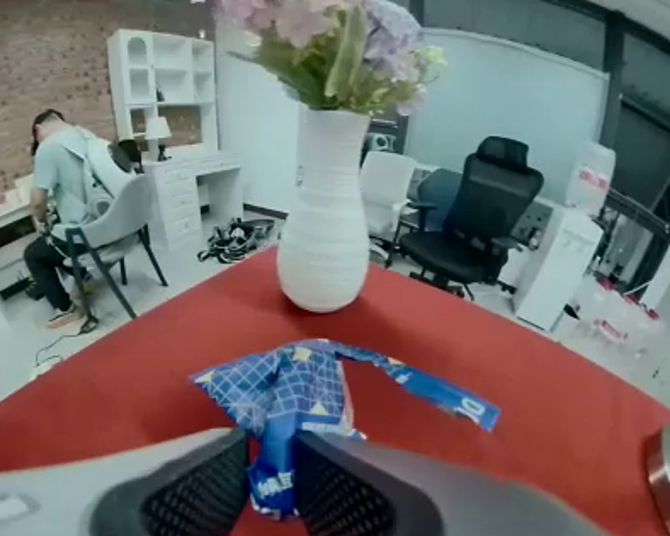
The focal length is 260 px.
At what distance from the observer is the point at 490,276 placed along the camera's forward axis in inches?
55.01

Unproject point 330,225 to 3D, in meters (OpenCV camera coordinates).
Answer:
(-0.003, -0.040, 0.245)

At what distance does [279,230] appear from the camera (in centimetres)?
261.5

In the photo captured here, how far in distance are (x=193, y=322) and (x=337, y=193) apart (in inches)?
7.85

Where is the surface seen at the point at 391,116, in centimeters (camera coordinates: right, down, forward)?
(59.0, -145.0, 240.7)

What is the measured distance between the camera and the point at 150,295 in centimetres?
140.0

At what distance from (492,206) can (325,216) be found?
167.1cm

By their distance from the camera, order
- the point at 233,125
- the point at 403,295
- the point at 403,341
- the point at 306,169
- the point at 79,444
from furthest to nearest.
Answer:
the point at 233,125, the point at 403,295, the point at 403,341, the point at 306,169, the point at 79,444

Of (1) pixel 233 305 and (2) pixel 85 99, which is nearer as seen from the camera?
(1) pixel 233 305

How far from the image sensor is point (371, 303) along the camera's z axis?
0.33 m

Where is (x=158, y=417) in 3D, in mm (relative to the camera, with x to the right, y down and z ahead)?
(-131, 114, 144)

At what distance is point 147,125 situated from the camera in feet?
5.43

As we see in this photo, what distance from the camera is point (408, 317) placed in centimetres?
31.3

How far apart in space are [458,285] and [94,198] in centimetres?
234.9

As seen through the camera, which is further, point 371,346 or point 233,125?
point 233,125

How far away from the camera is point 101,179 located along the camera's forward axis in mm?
865

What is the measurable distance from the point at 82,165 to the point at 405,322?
1.46 metres

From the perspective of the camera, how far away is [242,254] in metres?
2.03

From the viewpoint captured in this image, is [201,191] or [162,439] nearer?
[162,439]

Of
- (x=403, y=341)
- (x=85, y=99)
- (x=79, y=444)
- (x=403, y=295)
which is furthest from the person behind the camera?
(x=85, y=99)

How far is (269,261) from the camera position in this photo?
1.265ft

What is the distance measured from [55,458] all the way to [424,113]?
284.8cm

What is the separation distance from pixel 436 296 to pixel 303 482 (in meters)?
0.32
